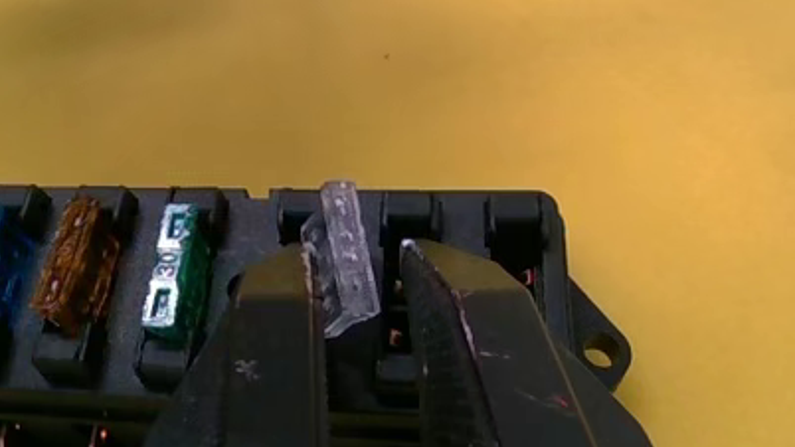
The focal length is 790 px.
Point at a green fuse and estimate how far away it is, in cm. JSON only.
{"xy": [180, 271], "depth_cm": 11.3}
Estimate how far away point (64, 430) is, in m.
0.12
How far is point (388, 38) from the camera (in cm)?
17.0
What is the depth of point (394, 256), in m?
0.12
